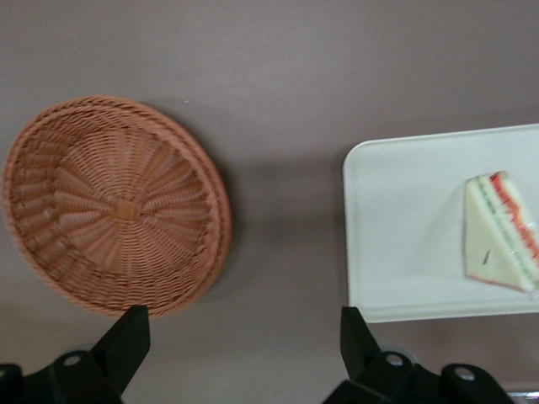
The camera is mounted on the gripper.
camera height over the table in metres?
approximately 0.427 m

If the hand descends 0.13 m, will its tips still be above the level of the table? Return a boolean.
true

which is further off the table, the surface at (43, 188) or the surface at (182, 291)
the surface at (182, 291)

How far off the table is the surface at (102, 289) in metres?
approximately 0.033 m

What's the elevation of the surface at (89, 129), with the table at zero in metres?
approximately 0.022 m

